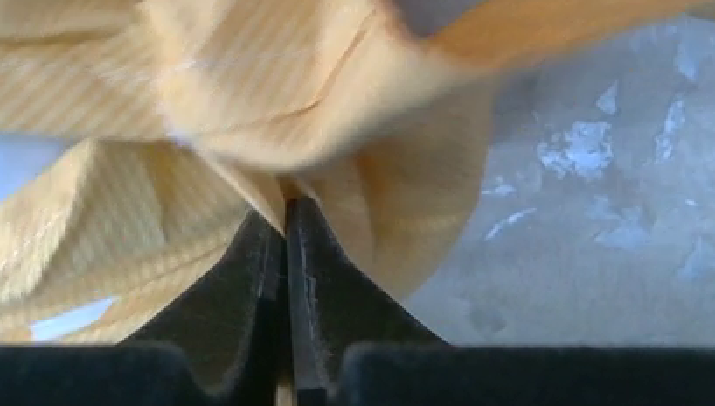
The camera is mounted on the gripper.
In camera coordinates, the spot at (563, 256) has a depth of 0.278 metres.
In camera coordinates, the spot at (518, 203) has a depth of 0.277 metres.
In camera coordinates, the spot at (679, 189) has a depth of 0.252 metres.
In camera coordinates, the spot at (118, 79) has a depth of 0.151 metres.
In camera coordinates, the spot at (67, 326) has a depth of 0.163 metres.
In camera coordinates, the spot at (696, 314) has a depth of 0.267 metres.
